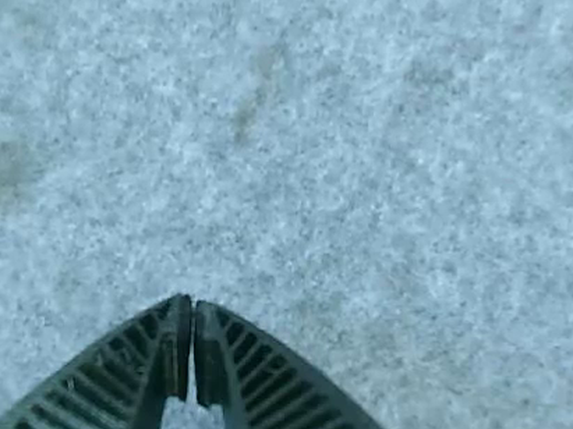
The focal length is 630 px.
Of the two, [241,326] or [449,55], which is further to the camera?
[449,55]

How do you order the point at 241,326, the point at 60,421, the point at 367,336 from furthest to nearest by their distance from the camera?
1. the point at 367,336
2. the point at 241,326
3. the point at 60,421

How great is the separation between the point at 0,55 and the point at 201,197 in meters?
0.060

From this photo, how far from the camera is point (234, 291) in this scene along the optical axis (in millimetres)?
138

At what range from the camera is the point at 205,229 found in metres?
0.140

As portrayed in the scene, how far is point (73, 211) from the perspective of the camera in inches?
5.52

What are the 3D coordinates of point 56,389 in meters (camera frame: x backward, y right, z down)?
(-0.094, -0.035, 0.027)

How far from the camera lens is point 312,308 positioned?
138 millimetres

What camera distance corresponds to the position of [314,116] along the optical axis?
14.3cm

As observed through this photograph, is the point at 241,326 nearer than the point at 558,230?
Yes

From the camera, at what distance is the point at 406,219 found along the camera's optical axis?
14.0 cm

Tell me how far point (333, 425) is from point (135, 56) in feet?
0.315

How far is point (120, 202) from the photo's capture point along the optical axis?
14.1cm

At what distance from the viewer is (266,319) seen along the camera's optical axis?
0.451 feet

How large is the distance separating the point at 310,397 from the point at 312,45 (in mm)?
83

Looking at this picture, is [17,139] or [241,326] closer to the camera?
[241,326]

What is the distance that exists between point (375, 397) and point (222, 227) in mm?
49

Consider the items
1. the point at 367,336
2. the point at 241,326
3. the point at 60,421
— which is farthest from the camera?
the point at 367,336

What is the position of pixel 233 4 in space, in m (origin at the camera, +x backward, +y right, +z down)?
(-0.147, -0.012, -0.050)

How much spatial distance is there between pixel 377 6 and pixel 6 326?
0.111 meters

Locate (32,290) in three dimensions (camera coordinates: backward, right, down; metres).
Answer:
(-0.138, -0.057, 0.017)

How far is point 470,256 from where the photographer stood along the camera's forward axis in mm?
139
